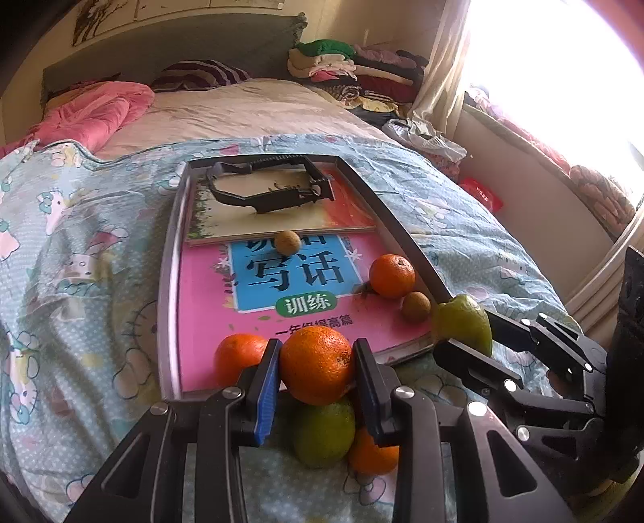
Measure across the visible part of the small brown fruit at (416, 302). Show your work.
Physical size ≈ 2.6 cm
Opposite edges: (413, 322), (419, 291)
Size in the image = √((419 - 413)² + (322 - 291)²) = 32 px
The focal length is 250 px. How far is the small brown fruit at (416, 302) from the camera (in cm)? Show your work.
Distance from the camera = focal length × physical size / size in the image = 250 × 2.6 / 32 = 20.3 cm
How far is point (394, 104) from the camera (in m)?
1.371
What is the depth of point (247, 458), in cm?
12.0
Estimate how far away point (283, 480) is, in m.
0.119
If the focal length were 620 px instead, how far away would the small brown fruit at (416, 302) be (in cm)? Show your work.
Distance from the camera = focal length × physical size / size in the image = 620 × 2.6 / 32 = 50.4 cm
